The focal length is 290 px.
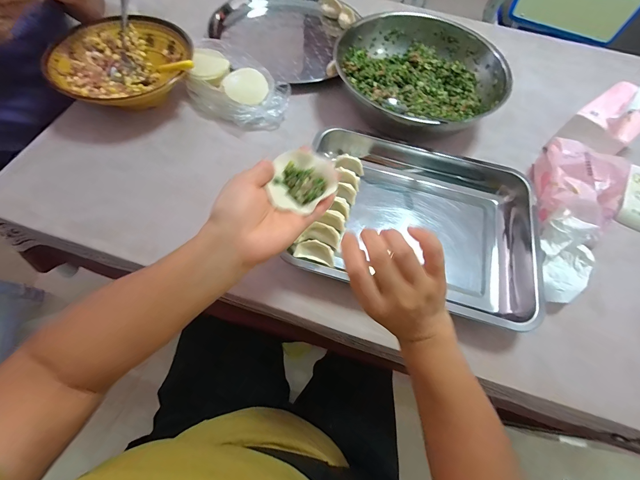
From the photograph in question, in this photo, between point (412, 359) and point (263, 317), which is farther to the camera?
point (263, 317)

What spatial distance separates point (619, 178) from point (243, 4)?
0.784 m

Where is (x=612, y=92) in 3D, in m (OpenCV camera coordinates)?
(0.516, -0.260, 0.505)

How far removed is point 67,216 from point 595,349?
783 millimetres

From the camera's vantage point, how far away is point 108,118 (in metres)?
0.553

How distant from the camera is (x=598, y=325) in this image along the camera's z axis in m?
0.415

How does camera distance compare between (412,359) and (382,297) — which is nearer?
(382,297)

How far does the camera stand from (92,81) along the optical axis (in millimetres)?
487

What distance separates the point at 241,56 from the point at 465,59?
1.462 feet

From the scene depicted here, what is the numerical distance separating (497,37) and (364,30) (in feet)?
1.354

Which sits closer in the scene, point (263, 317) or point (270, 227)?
point (270, 227)

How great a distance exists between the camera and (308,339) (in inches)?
18.73

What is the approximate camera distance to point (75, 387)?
25.7cm

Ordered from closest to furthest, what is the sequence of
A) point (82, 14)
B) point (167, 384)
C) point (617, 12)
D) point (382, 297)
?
point (382, 297)
point (167, 384)
point (82, 14)
point (617, 12)

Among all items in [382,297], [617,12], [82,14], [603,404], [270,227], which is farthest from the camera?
[617,12]

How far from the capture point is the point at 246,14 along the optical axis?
0.645 m

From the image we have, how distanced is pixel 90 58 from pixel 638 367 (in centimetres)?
97.5

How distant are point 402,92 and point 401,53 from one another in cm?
15.4

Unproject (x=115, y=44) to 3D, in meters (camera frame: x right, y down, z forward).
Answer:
(-0.378, -0.360, 0.529)

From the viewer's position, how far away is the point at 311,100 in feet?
1.848

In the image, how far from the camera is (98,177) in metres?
0.454

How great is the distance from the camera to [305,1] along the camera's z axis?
0.667 metres

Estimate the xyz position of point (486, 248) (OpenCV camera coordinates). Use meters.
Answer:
(0.254, 0.013, 0.438)
